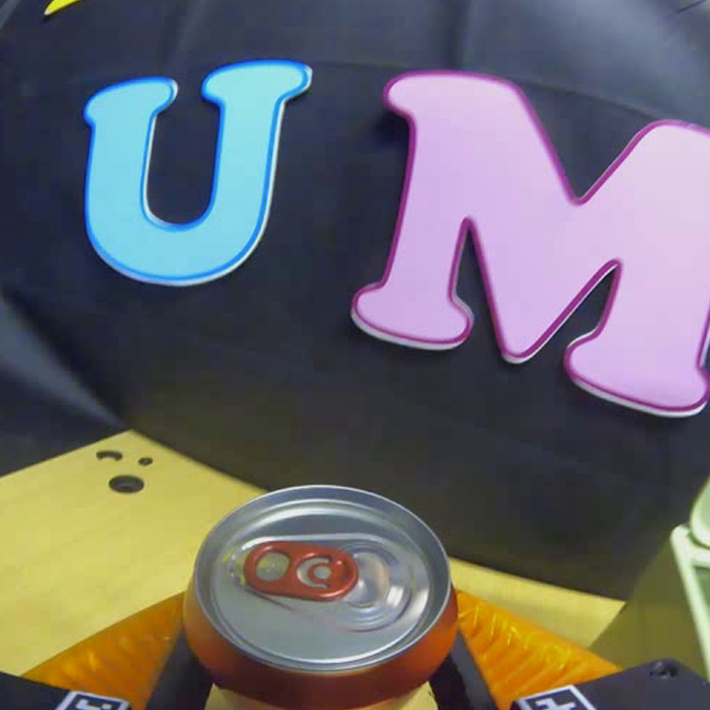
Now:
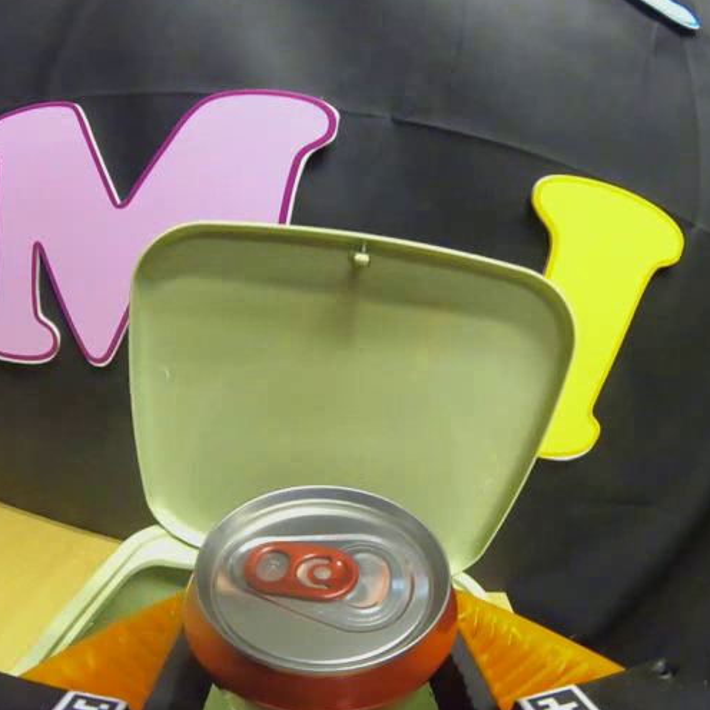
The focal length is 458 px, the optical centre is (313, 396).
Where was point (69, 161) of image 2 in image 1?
[511, 141]
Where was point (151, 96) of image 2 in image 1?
[594, 101]
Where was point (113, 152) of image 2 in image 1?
[559, 146]
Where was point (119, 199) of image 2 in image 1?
[573, 195]
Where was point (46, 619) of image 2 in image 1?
hidden
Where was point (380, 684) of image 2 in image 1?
on the gripper
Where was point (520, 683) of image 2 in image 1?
on the gripper
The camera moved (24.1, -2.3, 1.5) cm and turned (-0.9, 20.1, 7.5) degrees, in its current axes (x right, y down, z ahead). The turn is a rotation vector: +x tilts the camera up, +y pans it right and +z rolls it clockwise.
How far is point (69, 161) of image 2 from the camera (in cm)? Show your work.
In image 1: (511, 141)
Lens distortion: too large to triangulate
Estimated depth ≈ 31.4 cm
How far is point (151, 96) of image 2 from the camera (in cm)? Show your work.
In image 1: (594, 101)
Lens distortion: too large to triangulate
Estimated depth ≈ 29.0 cm
